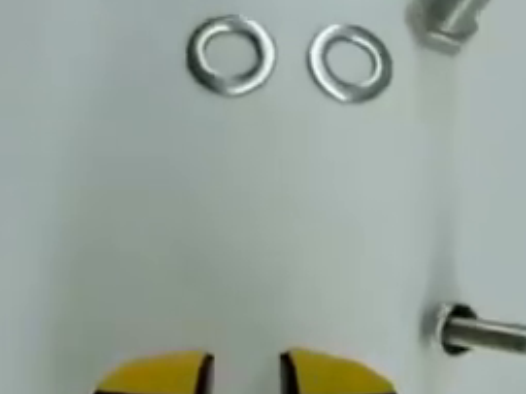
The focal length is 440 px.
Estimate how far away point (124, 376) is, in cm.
8.6
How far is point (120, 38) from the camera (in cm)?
17.5
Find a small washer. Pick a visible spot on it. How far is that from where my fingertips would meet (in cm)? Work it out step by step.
Where the fingertips would meet: pixel (242, 362), depth ~ 12.5 cm
Small washer: pixel (229, 85), depth ~ 16.9 cm
Ahead = object depth - fingertip depth = 16.9 - 12.5 = 4.4 cm
Right of the fingertips ~ -0.4 cm
Down from the fingertips ~ -9.2 cm
Total distance = sqrt(ahead**2 + right**2 + down**2) = sqrt(4.4**2 + (-0.4)**2 + (-9.2)**2) = 10.2 cm
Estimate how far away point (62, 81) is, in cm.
17.0
